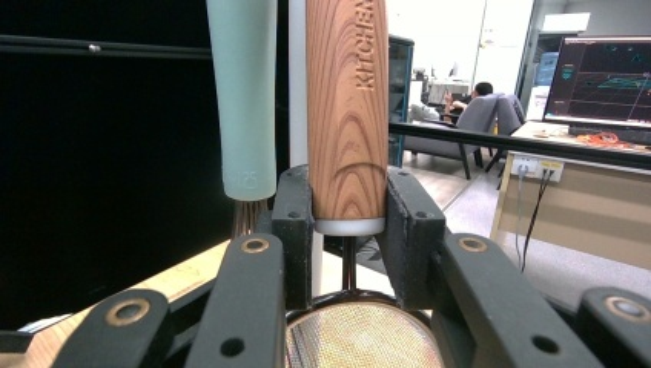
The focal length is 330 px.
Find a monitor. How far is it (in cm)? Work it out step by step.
Location: (602, 82)
Opposite edges: (596, 37), (596, 118)
Size in the image = 118 − 37 = 81 px
Physical size ≈ 31.6 cm
Distance from the camera = focal length × physical size / size in the image = 330 × 31.6 / 81 = 128.7 cm
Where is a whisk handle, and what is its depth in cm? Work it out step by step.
Location: (241, 92)
Opposite edges: (218, 100), (274, 100)
Size in the image = 274 − 218 = 56 px
Physical size ≈ 2.0 cm
Distance from the camera = focal length × physical size / size in the image = 330 × 2.0 / 56 = 11.8 cm
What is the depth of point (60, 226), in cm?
100.2
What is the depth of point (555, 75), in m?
1.392
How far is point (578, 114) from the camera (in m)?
1.384
